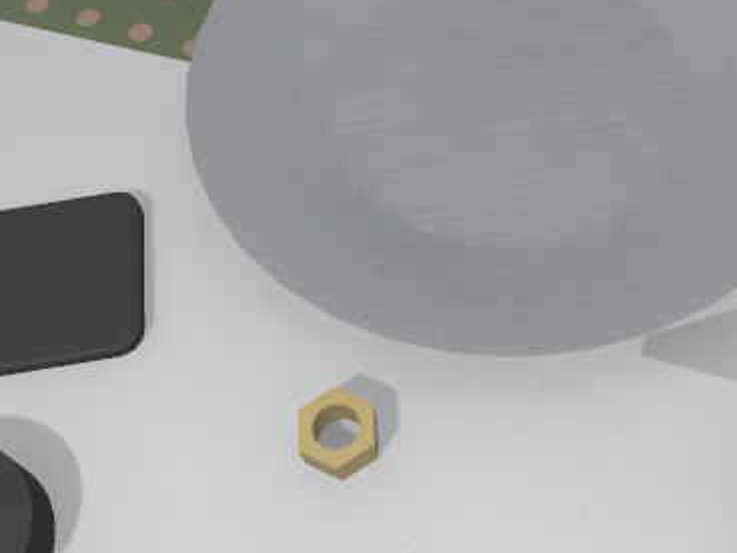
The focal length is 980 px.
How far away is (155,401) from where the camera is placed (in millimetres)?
360

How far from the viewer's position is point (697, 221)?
0.356 meters

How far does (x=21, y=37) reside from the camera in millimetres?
460

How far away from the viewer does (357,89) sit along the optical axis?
0.416 meters

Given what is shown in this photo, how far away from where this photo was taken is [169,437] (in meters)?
0.352

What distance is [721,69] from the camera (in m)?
0.394

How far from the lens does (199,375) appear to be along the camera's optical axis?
363mm

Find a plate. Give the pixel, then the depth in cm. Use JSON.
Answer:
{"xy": [515, 101], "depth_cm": 40.3}

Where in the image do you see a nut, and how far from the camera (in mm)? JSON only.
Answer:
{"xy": [327, 413], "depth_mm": 340}

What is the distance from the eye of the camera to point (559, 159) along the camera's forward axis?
38.6cm

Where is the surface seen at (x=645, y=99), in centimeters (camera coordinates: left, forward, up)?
(-11.4, 39.6, 7.3)
